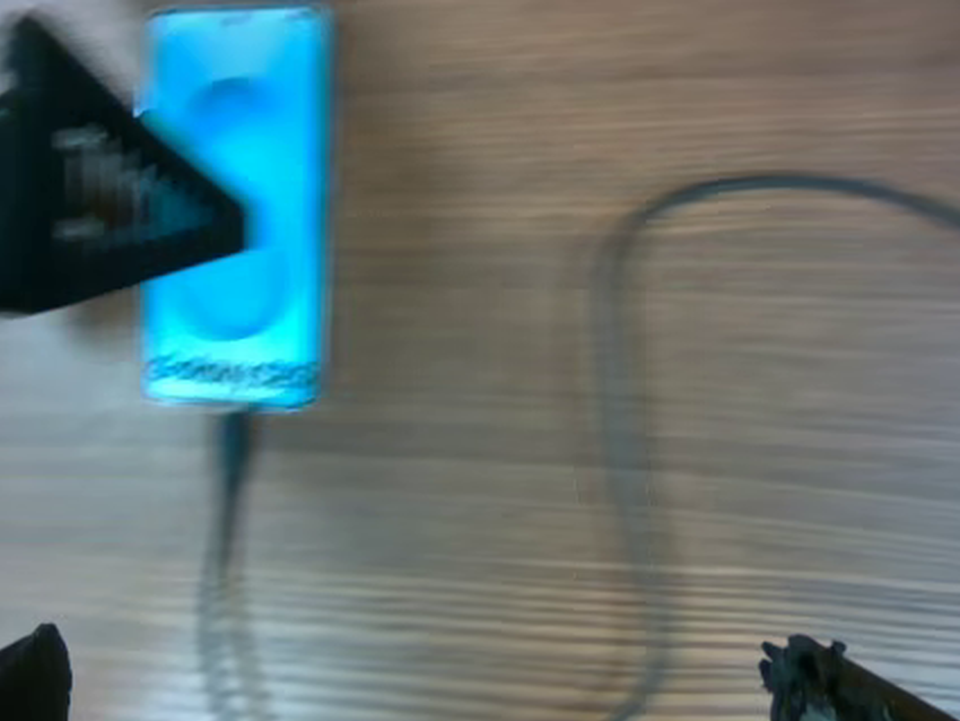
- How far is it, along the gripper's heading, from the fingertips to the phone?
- Roughly 21.6 cm ahead of the tips.
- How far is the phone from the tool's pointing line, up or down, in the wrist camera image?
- 6.5 cm up.
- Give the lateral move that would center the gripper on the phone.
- Should be 6.9 cm left.
